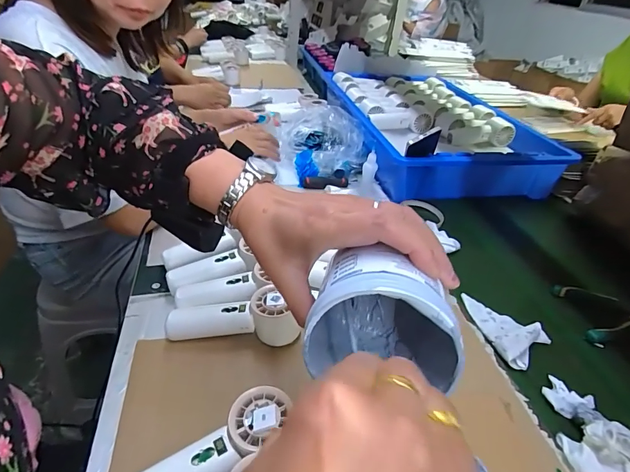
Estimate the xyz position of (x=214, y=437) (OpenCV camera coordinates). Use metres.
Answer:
(-0.087, 0.173, 0.333)

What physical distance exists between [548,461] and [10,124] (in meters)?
0.533

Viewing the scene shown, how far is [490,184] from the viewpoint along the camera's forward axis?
804mm

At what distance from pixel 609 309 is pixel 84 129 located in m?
0.683

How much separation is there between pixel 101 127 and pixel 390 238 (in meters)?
0.247

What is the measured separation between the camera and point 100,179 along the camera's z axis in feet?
1.165

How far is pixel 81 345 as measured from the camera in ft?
4.308

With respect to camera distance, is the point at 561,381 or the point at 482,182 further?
the point at 482,182

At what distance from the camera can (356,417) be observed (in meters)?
0.123

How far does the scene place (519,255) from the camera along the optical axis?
0.676 meters

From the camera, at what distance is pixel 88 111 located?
12.65 inches

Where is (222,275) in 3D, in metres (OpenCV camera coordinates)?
(-0.123, 0.053, 0.515)

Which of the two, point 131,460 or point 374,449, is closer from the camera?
point 374,449

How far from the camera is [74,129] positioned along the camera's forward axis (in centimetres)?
31.0

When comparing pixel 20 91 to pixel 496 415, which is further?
pixel 496 415

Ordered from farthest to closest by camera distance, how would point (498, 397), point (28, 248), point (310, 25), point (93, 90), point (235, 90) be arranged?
point (310, 25) → point (235, 90) → point (28, 248) → point (498, 397) → point (93, 90)

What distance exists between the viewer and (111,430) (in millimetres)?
374

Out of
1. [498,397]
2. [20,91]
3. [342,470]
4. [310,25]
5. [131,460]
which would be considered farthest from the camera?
[310,25]

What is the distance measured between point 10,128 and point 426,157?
24.35 inches

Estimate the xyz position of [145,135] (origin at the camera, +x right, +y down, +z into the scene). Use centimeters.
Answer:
(-14.3, -8.4, 32.6)

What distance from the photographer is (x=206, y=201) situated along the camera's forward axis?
333mm

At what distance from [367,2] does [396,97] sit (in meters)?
0.909

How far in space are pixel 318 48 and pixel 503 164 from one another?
1.164m
